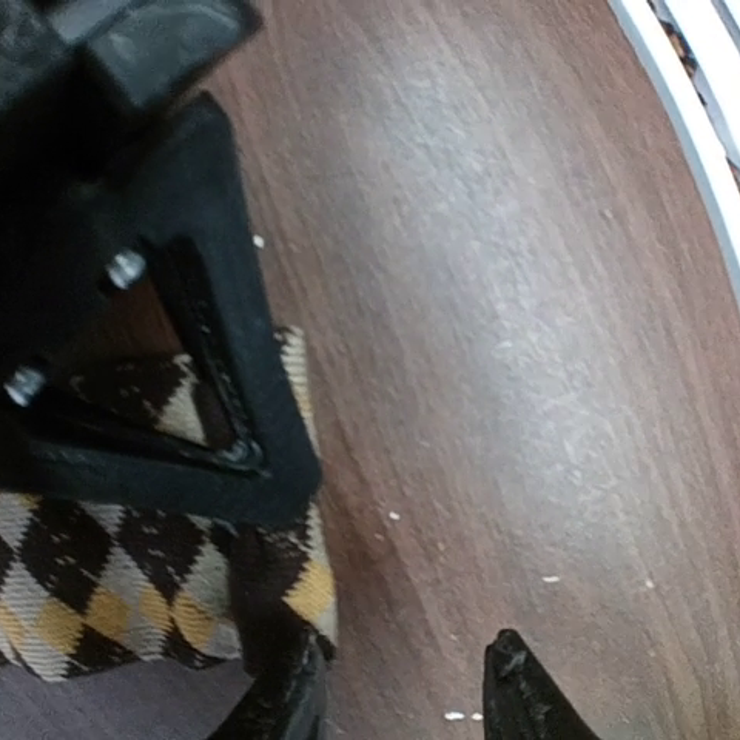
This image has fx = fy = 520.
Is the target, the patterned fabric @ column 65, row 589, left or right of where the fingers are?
left
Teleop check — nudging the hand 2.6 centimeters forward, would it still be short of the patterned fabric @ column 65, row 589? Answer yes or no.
No.
